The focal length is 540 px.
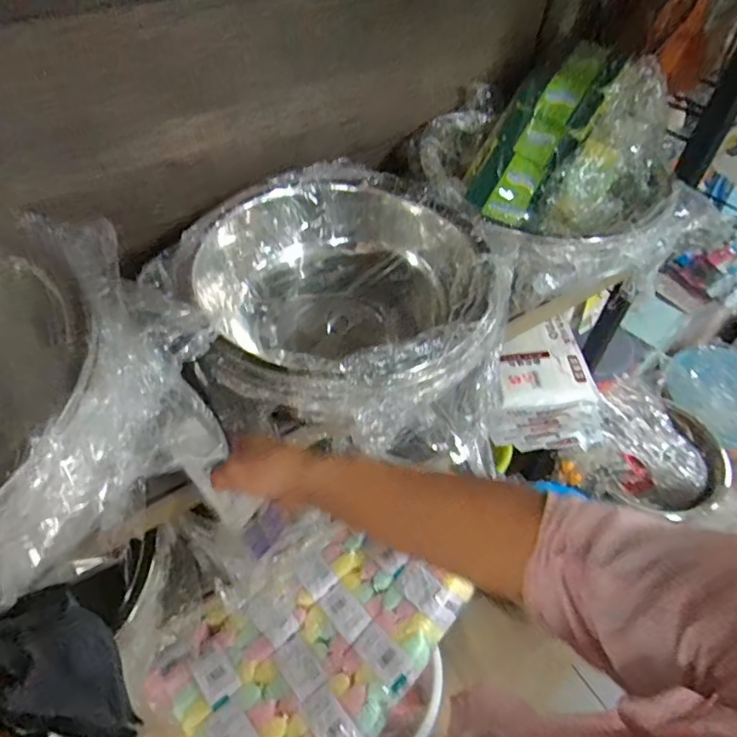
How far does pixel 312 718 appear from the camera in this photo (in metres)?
0.786

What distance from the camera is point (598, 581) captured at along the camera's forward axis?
12.62 inches

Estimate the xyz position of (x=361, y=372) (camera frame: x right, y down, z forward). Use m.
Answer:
(-0.006, 0.003, 0.465)

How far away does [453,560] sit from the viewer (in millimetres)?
443

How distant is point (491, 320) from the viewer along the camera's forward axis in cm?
54.4

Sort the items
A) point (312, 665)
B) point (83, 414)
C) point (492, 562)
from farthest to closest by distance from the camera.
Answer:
point (312, 665)
point (492, 562)
point (83, 414)

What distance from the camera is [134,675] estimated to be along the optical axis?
804 millimetres

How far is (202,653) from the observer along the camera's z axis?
2.806 feet

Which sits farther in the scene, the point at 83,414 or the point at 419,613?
the point at 419,613

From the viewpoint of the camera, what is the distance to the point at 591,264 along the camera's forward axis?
2.189 ft

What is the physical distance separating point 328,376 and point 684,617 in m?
0.303

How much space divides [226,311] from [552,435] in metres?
0.607

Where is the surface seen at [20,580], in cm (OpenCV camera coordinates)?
(-22.3, 13.6, 34.9)

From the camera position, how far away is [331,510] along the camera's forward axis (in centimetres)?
48.5

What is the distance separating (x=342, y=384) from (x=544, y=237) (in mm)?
324

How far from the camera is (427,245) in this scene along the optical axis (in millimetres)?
646

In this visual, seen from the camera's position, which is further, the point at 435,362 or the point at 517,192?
the point at 517,192

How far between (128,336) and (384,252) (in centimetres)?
32.8

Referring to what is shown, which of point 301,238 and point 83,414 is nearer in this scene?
point 83,414

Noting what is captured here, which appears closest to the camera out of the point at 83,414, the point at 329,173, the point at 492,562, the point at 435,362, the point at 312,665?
the point at 83,414

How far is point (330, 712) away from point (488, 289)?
0.654 metres

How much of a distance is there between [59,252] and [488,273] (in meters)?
0.408

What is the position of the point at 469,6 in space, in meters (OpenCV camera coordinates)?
(0.136, -0.488, 0.733)
